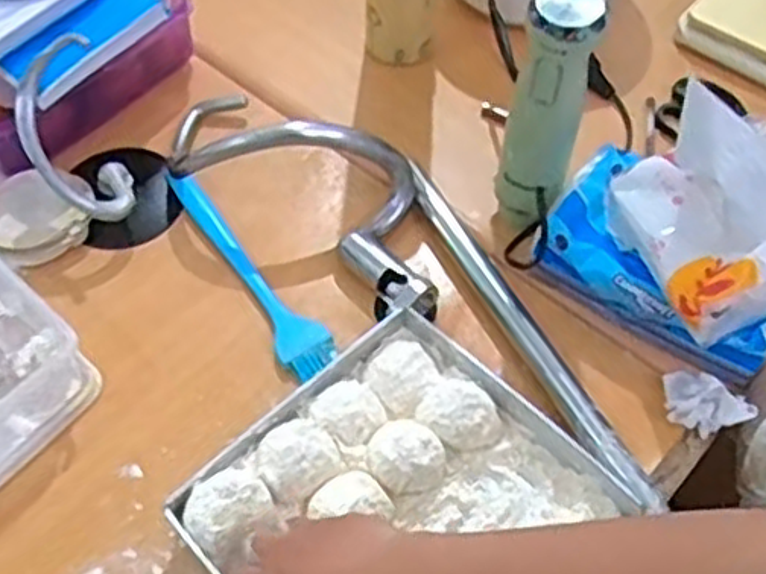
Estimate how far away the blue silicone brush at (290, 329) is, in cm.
73.1
